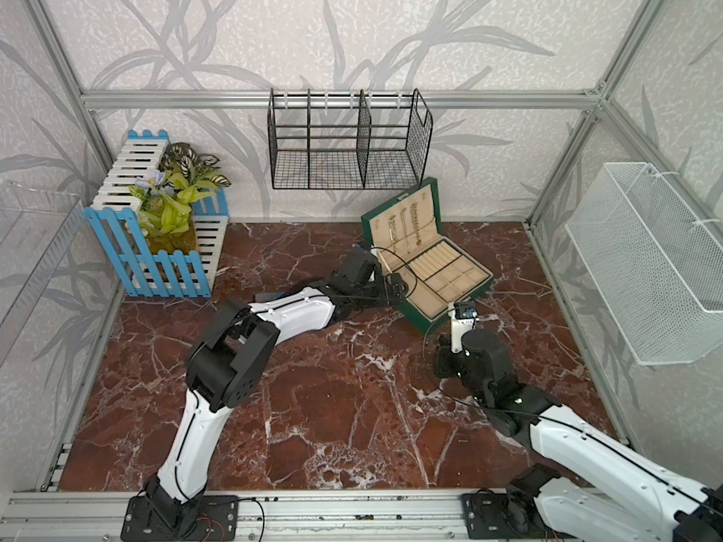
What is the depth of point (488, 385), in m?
0.635
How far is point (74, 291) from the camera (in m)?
0.975
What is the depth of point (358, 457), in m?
0.821
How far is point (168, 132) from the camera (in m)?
1.051
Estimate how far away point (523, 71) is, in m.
0.940
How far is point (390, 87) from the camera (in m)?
0.967
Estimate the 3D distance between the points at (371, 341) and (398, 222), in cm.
29.9
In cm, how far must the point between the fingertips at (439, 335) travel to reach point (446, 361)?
10.4
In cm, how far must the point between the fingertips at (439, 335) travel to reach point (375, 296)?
15.2
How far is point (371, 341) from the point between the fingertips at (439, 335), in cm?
18.0
